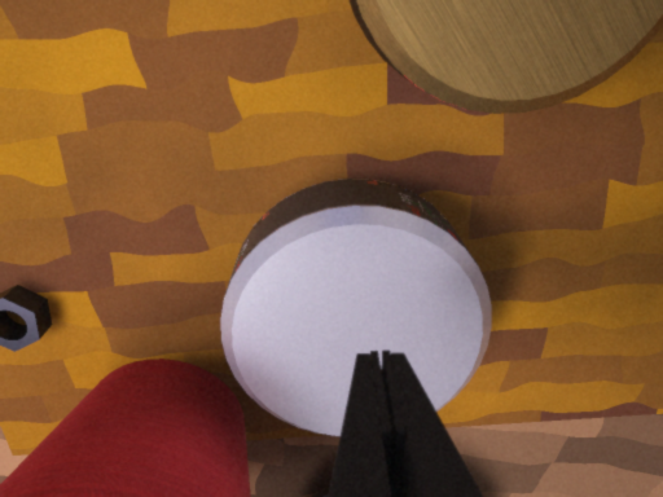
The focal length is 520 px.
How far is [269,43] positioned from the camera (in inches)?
6.20

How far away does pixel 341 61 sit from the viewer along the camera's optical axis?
0.160m

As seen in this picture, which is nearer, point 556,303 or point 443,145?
point 443,145

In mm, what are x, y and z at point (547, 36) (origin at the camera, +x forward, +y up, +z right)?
(126, 51, 52)

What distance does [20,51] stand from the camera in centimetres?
15.6

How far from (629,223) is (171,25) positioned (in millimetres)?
166

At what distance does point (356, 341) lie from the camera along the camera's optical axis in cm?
16.1

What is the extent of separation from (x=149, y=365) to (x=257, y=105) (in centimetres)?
10.5

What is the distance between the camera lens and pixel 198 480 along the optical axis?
0.150m

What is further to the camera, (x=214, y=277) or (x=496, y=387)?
(x=496, y=387)

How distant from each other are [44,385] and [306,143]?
0.466 ft

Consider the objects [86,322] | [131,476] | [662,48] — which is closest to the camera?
[131,476]

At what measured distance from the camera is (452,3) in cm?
12.2

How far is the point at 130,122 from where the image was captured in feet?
0.544

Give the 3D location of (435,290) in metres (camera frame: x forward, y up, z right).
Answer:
(0.154, -0.012, 0.031)

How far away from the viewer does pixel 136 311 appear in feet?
0.637

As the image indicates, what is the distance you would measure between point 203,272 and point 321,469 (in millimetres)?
107
